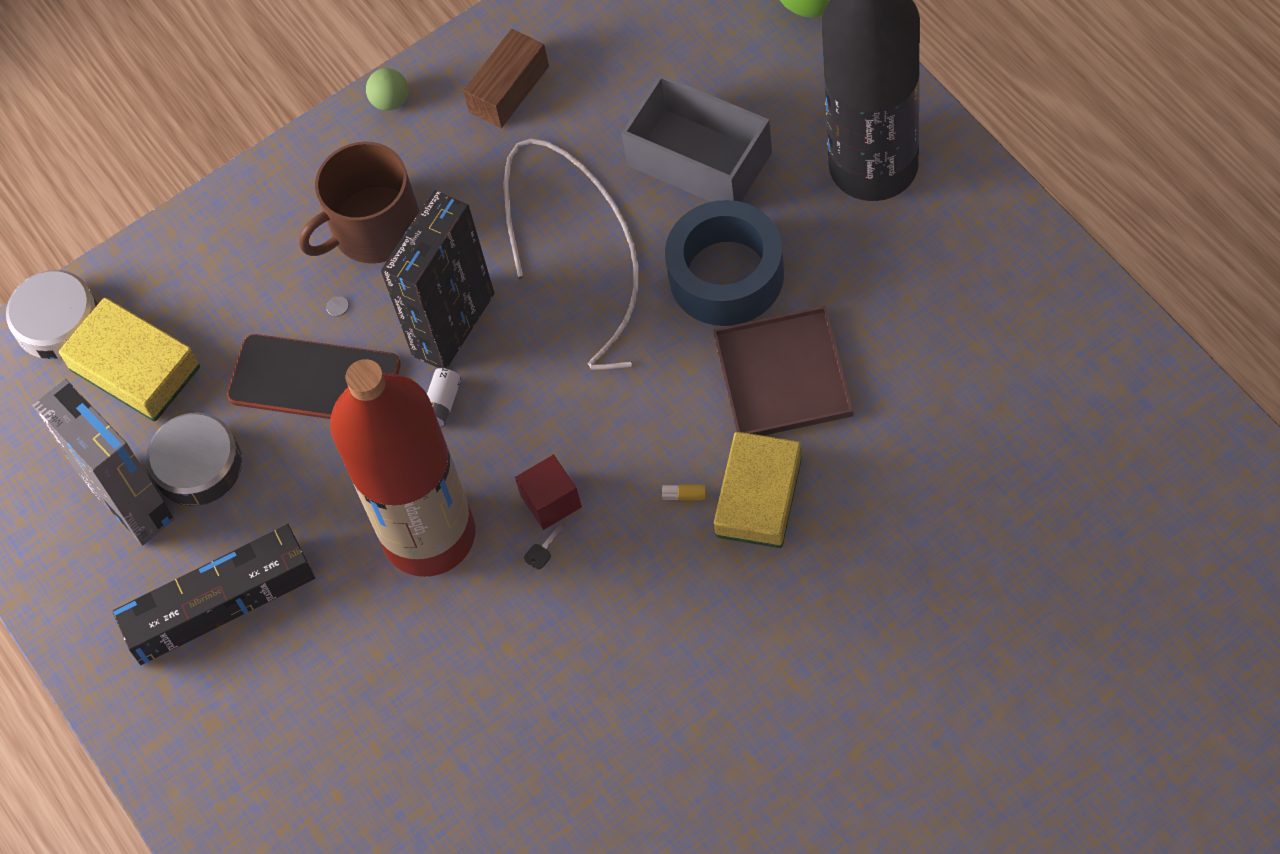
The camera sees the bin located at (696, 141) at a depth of 247 cm.
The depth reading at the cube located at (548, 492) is 227 cm.
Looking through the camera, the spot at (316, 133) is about 252 cm away.
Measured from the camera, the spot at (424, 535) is 221 cm away.
